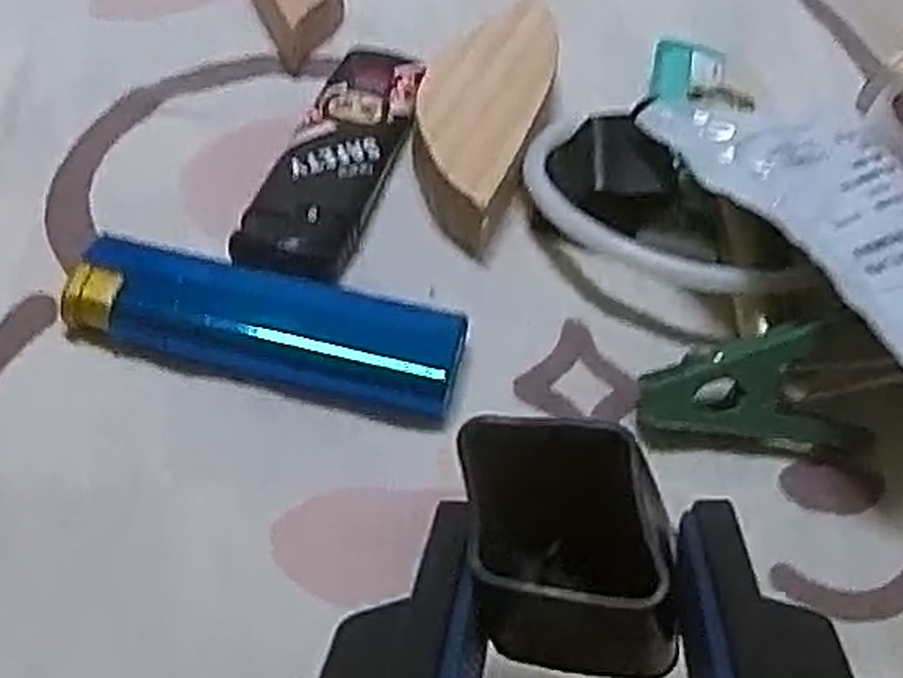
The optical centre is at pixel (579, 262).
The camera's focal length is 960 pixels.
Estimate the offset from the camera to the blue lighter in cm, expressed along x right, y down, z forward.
(-6.0, 0.7, 18.2)

